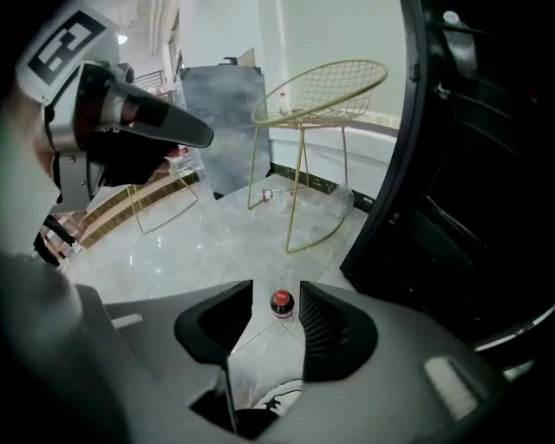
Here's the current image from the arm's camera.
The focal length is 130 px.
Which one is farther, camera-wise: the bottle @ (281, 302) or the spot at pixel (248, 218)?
The spot at pixel (248, 218).

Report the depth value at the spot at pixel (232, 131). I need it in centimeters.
~67.7 centimeters.

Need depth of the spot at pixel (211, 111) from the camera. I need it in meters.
~0.543 meters.

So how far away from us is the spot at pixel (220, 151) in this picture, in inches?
~27.4 inches.

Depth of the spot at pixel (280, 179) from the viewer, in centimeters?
~99.4 centimeters.

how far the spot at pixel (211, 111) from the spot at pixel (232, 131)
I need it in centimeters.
~17.1 centimeters.

